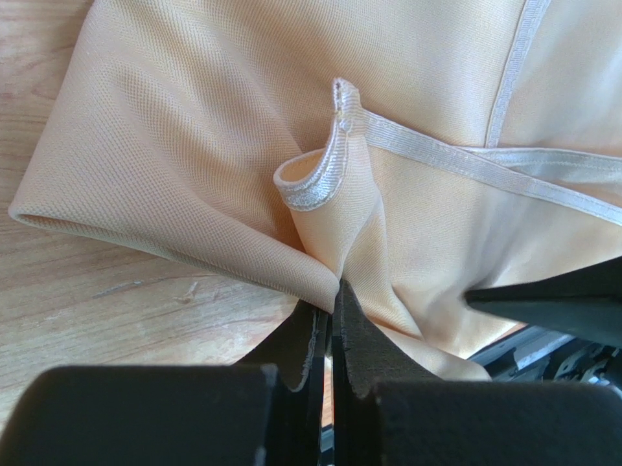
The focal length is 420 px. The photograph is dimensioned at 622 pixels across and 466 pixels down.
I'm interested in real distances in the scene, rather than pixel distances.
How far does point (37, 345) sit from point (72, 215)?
0.159 feet

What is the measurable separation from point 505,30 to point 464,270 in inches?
3.92

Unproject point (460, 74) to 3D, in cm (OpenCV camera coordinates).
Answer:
(5.0, -5.3, 13.8)

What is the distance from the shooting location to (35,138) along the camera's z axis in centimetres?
9.4

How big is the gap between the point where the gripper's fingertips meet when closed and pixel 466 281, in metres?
0.080

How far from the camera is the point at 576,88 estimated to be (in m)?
0.171

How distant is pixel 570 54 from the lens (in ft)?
0.527

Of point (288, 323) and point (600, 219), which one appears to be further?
point (600, 219)

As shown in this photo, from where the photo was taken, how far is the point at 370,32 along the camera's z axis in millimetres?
116

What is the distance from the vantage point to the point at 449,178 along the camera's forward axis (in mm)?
160

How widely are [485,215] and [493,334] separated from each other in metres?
0.089

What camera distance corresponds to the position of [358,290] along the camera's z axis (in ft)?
0.527

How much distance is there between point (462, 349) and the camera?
0.225 m

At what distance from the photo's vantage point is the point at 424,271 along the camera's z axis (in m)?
0.176

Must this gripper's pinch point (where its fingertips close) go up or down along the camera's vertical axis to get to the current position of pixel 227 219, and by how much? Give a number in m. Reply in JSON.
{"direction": "up", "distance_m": 0.024}

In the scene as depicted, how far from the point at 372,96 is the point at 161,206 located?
7.0 cm

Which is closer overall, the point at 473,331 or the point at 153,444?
the point at 153,444

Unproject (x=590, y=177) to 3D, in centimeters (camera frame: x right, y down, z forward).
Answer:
(14.0, -2.8, 20.3)

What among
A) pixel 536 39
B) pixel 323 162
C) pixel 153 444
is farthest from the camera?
pixel 536 39

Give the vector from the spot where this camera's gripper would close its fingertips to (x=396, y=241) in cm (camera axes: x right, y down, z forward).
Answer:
(2.6, -1.7, 1.4)

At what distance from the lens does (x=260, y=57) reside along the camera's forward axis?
0.356 feet

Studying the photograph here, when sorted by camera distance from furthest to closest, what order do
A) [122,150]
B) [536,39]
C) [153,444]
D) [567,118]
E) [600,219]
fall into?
[600,219] → [567,118] → [536,39] → [122,150] → [153,444]

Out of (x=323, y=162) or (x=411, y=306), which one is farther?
(x=411, y=306)

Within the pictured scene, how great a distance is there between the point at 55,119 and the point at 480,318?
0.203 metres

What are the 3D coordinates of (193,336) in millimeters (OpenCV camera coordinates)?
(-39, 35, 142)

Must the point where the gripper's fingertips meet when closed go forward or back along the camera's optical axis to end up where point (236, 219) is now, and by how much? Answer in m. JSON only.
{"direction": "back", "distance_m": 0.024}

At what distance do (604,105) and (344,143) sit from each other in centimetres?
14.4
